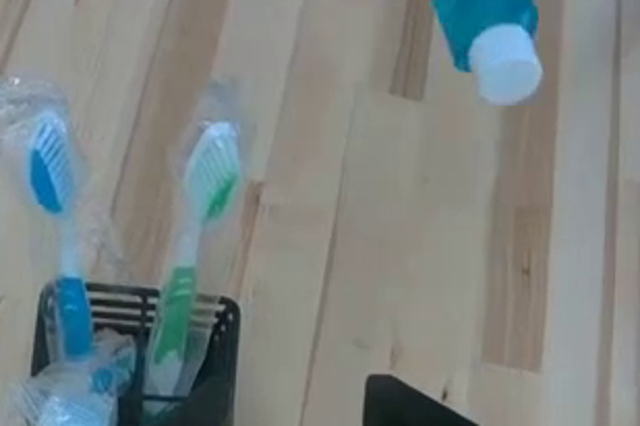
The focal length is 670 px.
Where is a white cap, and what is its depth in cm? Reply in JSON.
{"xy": [504, 65], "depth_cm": 24.4}
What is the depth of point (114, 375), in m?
0.242
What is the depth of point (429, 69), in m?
0.425
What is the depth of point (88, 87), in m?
0.382
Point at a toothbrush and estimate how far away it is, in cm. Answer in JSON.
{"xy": [214, 168], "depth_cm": 17.7}
